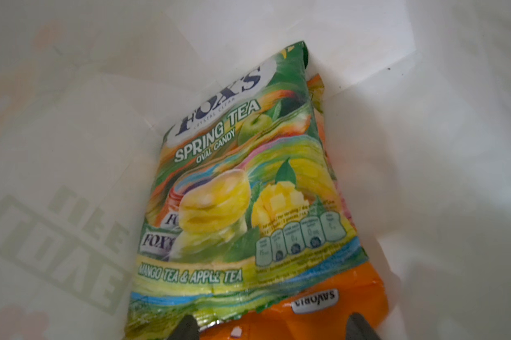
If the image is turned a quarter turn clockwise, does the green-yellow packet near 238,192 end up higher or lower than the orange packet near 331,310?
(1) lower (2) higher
2
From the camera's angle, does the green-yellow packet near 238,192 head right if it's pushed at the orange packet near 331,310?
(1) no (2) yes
2
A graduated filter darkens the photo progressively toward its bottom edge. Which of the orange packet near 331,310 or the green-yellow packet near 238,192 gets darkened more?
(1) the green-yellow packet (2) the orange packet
2
